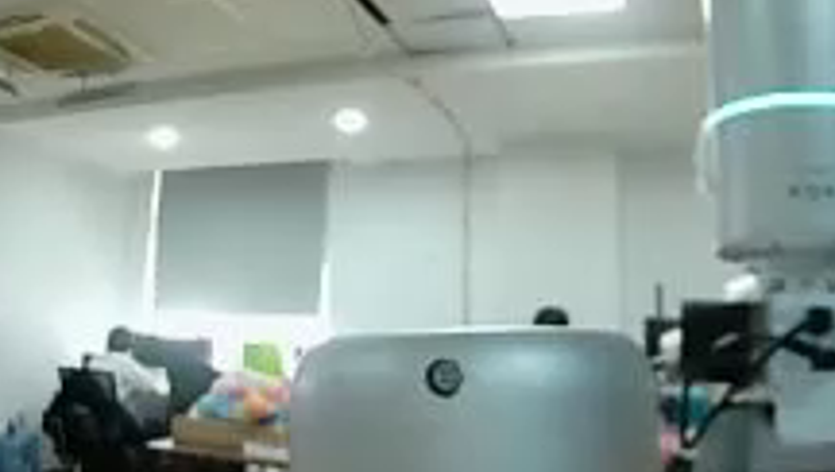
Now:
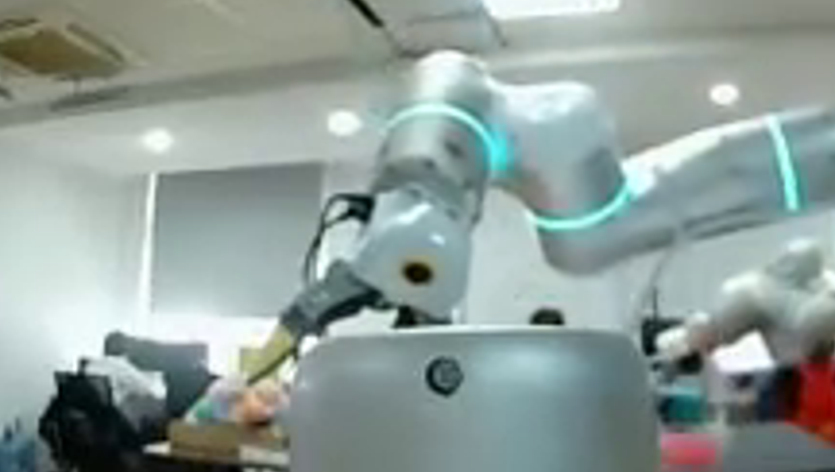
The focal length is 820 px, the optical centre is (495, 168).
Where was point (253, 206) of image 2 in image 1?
[258, 204]
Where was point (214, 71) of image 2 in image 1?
[220, 68]
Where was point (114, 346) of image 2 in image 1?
[117, 342]
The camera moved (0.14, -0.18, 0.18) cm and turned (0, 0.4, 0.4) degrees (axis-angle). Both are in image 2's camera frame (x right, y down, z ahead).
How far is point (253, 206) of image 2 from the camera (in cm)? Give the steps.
Match in image 1: (258, 204)
Lens distortion: small
Corrected for the turn = (258, 204) rotated by (0, -0.4, -0.4) degrees = (252, 206)
Shift in x = 252 - 253 = -1 px, too small to triangulate
Depth ≈ 535.6 cm
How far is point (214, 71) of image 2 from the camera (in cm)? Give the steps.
Match in image 1: (220, 68)
Lens distortion: too large to triangulate
Depth ≈ 453.0 cm
